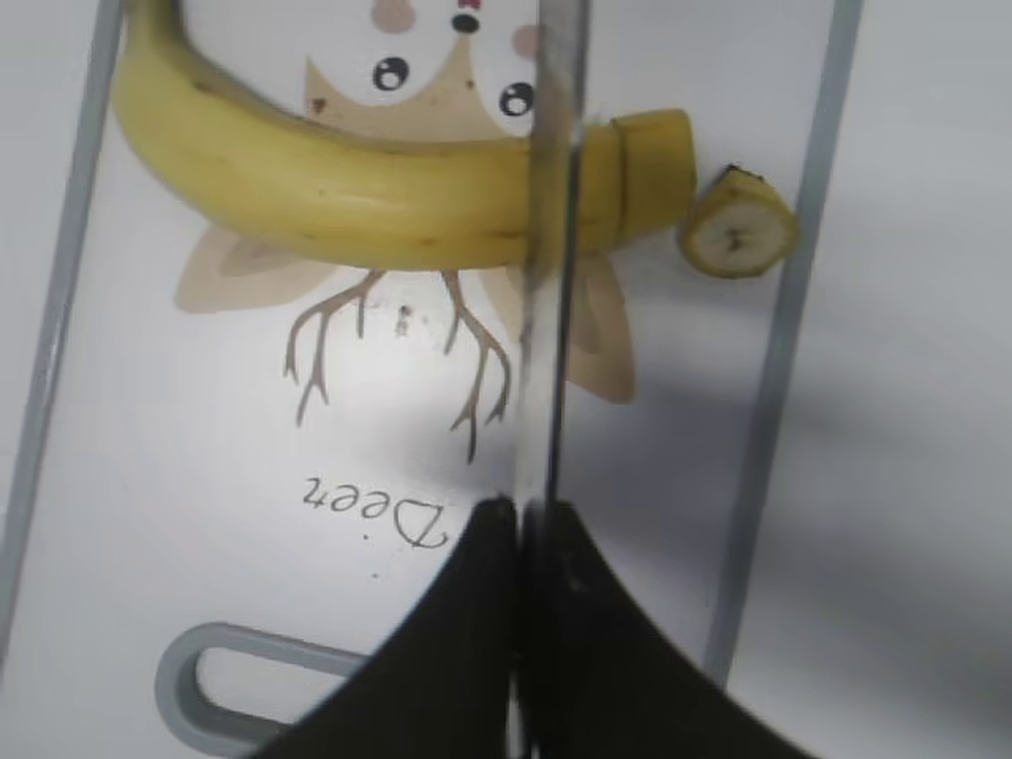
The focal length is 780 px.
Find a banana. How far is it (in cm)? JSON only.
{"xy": [739, 230], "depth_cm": 21.0}
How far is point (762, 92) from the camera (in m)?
0.227
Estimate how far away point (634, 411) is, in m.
0.229
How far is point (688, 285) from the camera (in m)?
0.227
